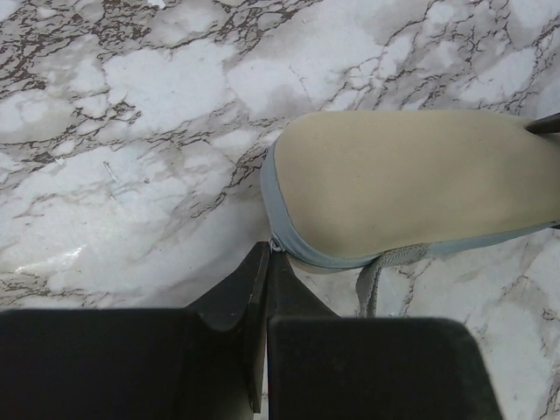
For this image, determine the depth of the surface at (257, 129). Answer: 18.3 cm
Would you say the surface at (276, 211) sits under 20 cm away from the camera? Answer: yes
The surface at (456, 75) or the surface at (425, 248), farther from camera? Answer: the surface at (456, 75)
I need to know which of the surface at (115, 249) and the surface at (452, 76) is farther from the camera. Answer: the surface at (452, 76)
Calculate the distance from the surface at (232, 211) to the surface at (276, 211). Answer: 5.1 cm
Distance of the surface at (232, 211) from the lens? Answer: 17.9 cm
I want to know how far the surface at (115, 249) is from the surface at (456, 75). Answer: 22.9 cm
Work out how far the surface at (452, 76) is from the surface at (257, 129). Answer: 13.7 cm
